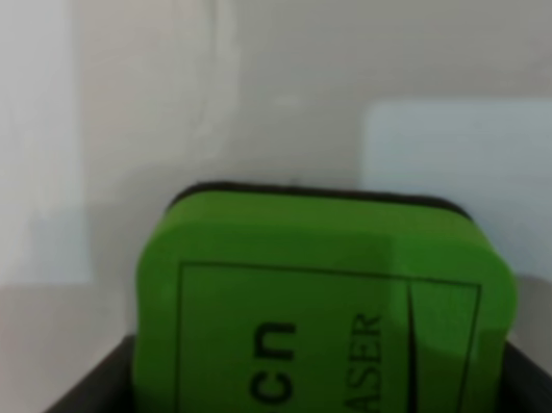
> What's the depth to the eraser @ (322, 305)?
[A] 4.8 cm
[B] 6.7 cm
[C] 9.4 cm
[C] 9.4 cm
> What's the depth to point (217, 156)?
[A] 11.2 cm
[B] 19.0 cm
[A] 11.2 cm
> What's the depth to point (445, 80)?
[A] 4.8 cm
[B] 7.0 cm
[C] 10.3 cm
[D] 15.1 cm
[C] 10.3 cm
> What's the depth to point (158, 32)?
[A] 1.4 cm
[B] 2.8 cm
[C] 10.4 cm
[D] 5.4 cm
[C] 10.4 cm
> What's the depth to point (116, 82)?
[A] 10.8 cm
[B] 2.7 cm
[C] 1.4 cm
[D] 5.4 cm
[A] 10.8 cm
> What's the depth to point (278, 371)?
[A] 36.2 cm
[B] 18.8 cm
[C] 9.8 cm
[C] 9.8 cm
